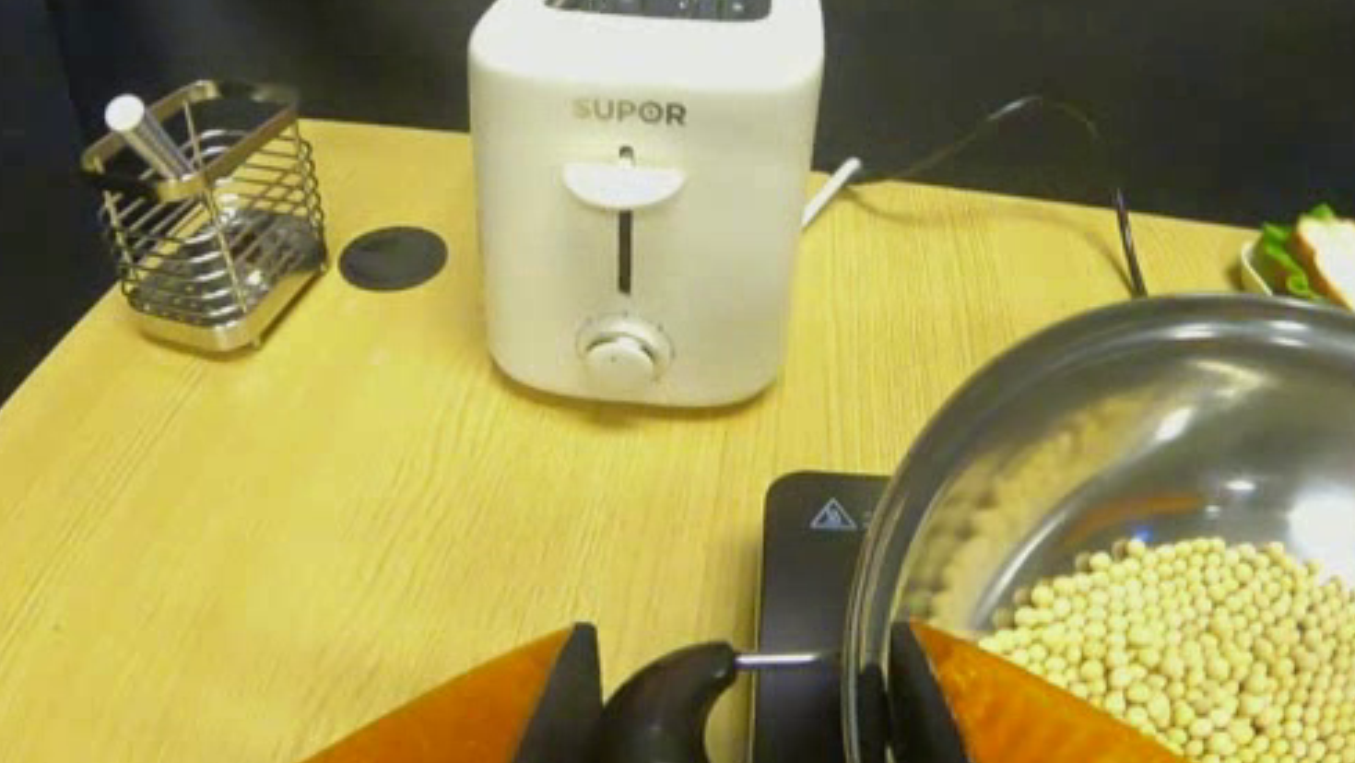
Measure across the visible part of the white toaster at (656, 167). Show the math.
Physical size ≈ 10.5 cm
Edge pixels: (477, 167), (808, 167)
Apparent size = 808 - 477 = 331 px
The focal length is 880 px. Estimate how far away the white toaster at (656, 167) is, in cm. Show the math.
Distance from the camera = focal length × physical size / apparent size = 880 × 10.5 / 331 = 27.9 cm
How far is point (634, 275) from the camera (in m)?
0.28
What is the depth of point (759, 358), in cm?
32.0
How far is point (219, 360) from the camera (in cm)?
30.8
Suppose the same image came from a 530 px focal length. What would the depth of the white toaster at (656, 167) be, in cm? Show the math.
Distance from the camera = focal length × physical size / apparent size = 530 × 10.5 / 331 = 16.8 cm
